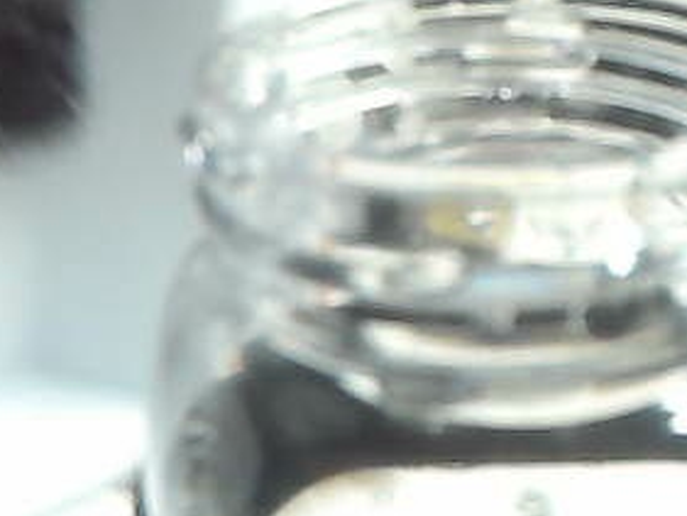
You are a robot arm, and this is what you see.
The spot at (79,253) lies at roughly 14 inches from the camera.
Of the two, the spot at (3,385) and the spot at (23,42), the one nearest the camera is the spot at (23,42).
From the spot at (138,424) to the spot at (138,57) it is 5 inches.
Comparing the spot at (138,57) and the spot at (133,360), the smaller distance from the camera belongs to the spot at (138,57).
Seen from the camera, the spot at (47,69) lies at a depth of 11 inches.
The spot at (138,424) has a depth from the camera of 15 inches.
